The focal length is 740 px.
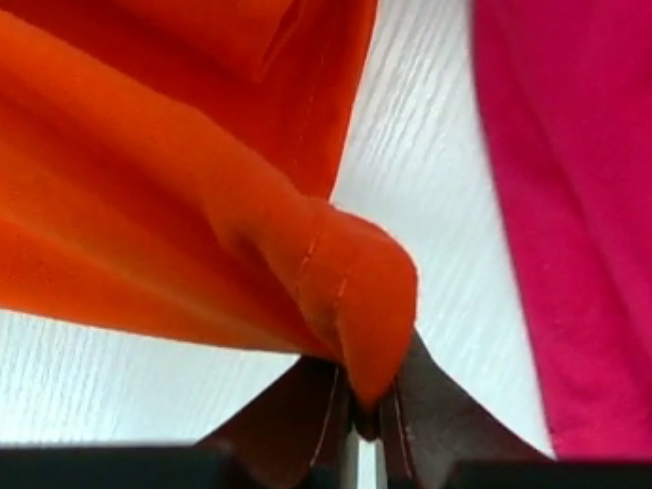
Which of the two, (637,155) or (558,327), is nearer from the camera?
(637,155)

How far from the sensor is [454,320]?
10.14 inches

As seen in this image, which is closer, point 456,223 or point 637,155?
point 637,155

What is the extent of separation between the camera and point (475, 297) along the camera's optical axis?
0.255 meters

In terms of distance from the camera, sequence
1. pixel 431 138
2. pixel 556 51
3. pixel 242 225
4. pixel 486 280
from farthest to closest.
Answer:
1. pixel 486 280
2. pixel 431 138
3. pixel 556 51
4. pixel 242 225

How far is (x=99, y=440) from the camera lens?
266 millimetres

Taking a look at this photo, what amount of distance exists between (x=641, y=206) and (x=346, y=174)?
94 mm

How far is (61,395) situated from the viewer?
10.14 inches

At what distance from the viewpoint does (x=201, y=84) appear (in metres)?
0.213

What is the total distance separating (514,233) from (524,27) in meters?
0.069

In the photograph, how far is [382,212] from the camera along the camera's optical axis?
240 millimetres

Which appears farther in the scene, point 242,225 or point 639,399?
point 639,399

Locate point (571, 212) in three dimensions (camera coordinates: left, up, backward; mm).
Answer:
(-78, 10, -231)

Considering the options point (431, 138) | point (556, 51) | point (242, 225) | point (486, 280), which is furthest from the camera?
point (486, 280)

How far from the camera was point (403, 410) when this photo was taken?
0.295 feet

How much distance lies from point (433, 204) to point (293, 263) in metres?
0.118

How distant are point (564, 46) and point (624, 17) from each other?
0.020 m

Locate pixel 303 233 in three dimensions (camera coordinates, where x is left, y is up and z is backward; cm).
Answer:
(0.4, 0.2, -13.0)

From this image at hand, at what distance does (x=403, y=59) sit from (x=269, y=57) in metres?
0.041

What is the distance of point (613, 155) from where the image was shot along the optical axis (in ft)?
0.724

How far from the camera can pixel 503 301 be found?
0.841ft

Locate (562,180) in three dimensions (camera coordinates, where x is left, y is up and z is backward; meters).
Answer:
(-0.074, 0.020, -0.225)

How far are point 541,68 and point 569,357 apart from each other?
10.6 cm
